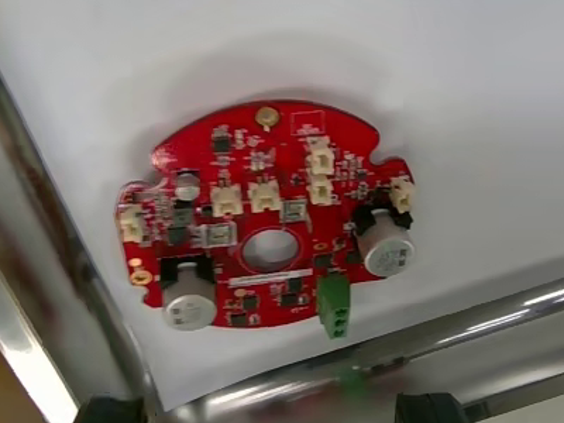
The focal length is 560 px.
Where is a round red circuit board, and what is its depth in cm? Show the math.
Pixel: (267, 231)
Endpoints: (122, 246), (412, 179)
Apparent span = √((412 − 122)² + (246 − 179)²) = 298 px
Actual span ≈ 9.1 cm
Distance from the camera = focal length × actual span / apparent span = 560 × 9.1 / 298 = 17.1 cm
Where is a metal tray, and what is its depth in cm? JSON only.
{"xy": [419, 347], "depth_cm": 20.8}
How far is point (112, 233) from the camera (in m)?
0.176
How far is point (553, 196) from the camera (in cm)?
19.7
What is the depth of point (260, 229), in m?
0.174
